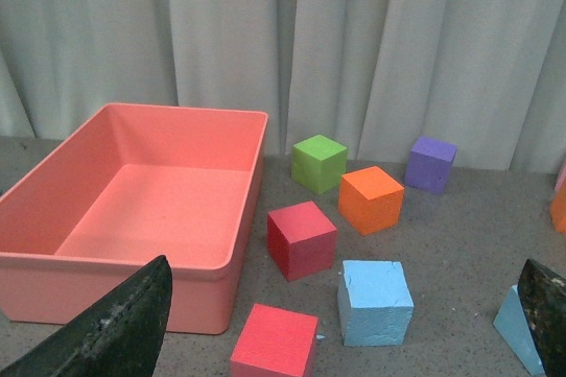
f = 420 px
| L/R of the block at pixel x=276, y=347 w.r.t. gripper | Left |
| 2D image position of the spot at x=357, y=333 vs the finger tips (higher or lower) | Lower |
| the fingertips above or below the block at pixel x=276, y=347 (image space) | Above |
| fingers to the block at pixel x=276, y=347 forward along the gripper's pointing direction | 15.3 cm |
